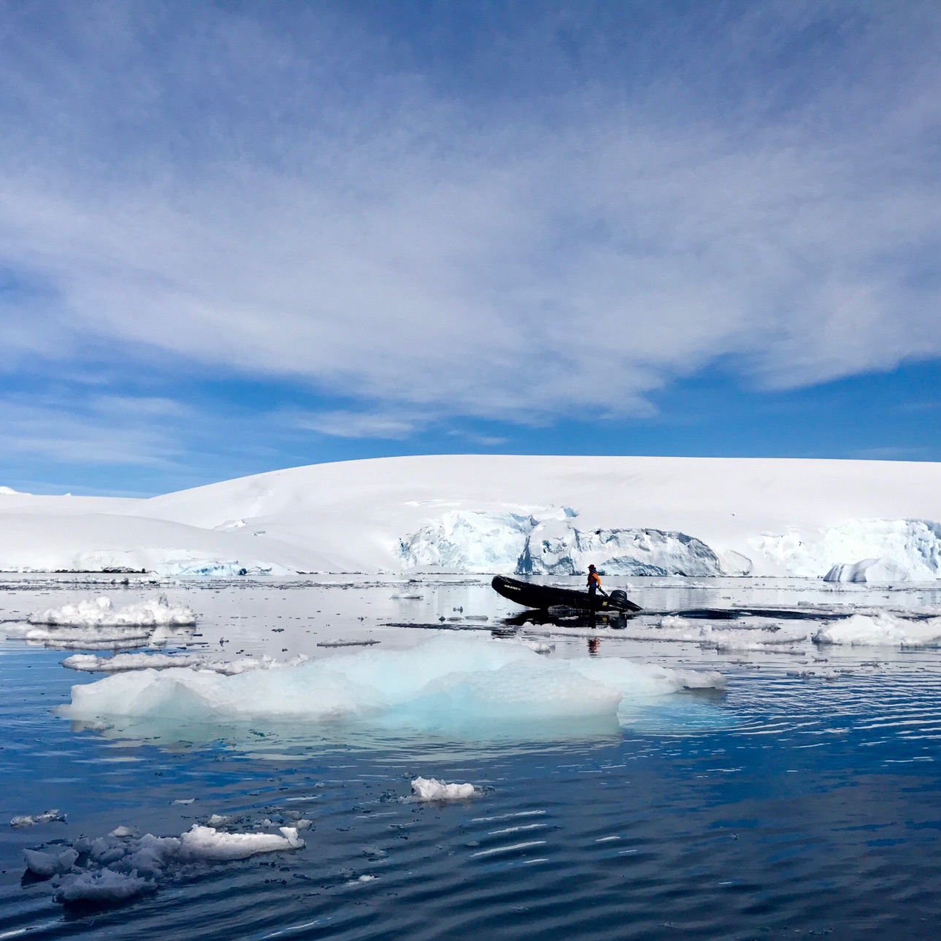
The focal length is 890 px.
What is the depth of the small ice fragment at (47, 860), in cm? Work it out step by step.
Edges: (25, 858), (78, 855)
Physical size: about 32.4 cm
Apparent size = sqrt((78 - 25)^2 + (858 - 855)^2) = 53 px
Depth = focal length * physical size / apparent size = 890 * 32.4 / 53 = 544.1 cm
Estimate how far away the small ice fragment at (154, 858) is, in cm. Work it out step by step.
Edges: (124, 855), (177, 855)
Physical size: about 32.9 cm
Apparent size = 177 - 124 = 53 px
Depth = focal length * physical size / apparent size = 890 * 32.9 / 53 = 552.5 cm
